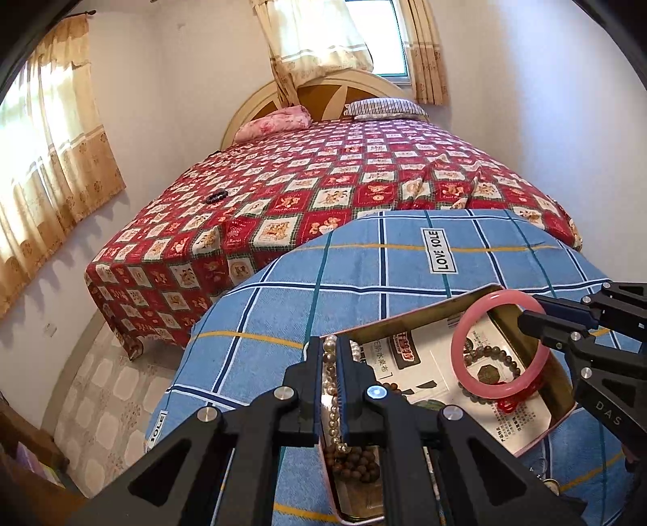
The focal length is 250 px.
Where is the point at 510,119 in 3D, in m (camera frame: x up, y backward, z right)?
(1.315, -1.295, 1.519)

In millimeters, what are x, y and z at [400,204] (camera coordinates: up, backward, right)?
(140, -444, 141)

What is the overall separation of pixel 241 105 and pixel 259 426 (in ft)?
8.31

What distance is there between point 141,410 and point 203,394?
1034 mm

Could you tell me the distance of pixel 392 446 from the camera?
0.179ft

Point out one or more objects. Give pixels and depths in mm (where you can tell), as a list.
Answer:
- open tin box (425, 309): 205 mm
- grey bead bracelet (491, 351)
- dark bracelet (216, 197)
- pearl necklace (332, 387)

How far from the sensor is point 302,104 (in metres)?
1.81

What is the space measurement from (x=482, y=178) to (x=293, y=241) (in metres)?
0.49

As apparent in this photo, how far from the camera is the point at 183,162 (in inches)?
83.54

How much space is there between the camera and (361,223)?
0.39 m

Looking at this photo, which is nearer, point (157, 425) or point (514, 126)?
point (157, 425)

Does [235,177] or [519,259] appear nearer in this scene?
[519,259]

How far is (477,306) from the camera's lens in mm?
140

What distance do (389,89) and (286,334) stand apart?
2.23 meters

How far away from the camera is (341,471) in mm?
129

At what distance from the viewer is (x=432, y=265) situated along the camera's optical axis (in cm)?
29.6

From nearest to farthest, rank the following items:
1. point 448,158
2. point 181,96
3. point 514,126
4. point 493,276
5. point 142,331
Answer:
1. point 493,276
2. point 448,158
3. point 142,331
4. point 514,126
5. point 181,96

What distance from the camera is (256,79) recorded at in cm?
164.1
